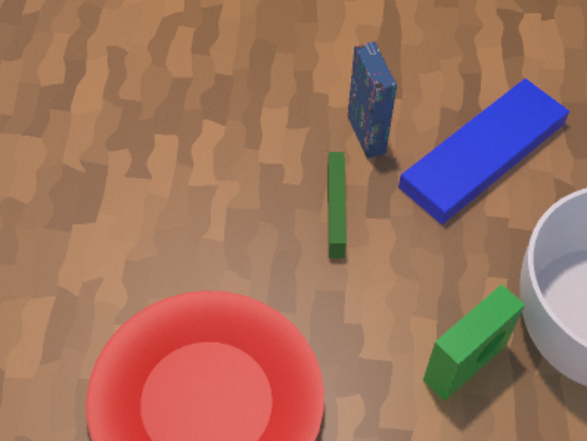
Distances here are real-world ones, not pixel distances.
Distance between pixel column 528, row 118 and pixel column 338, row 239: 18.9 centimetres
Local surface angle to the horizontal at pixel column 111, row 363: 14 deg
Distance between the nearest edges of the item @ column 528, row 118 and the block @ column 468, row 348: 8.6 centimetres
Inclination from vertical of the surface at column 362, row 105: 0 deg
